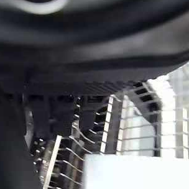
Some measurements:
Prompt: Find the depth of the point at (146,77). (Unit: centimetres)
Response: 7.2

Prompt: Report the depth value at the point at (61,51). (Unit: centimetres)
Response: 5.6

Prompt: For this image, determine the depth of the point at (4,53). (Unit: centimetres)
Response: 5.2

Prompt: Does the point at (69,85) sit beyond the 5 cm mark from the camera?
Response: Yep

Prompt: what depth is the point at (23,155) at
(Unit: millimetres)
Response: 68

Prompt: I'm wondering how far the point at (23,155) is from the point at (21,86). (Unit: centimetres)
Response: 2.7

